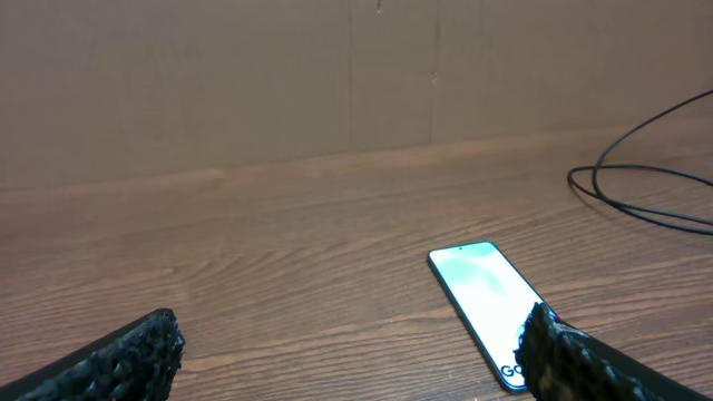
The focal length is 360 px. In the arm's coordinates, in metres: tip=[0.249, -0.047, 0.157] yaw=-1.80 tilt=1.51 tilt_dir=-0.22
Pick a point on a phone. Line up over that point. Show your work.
Phone: pixel (479, 295)
Going straight down, the gripper lands: below the image
Offset right in the image ≈ 0.107 m
Offset up in the image ≈ 0.173 m
Image right, in the arm's axes = (cos(yaw), sin(yaw)) = (cos(-1.80), sin(-1.80)) = (-0.227, -0.974)
Image up, in the arm's axes = (-sin(yaw), cos(yaw)) = (0.974, -0.227)
Move = offset right × image right + offset up × image up = 0.107 × (-0.227, -0.974) + 0.173 × (0.974, -0.227) = (0.144, -0.143) m
Goal = tip + move = (0.249, -0.047) + (0.144, -0.143) = (0.393, -0.190) m
Length of the move = √(0.144² + (-0.143)²) = 0.203 m
Lined up already (within 0.02 m)? 0.203 ≥ 0.02, so no
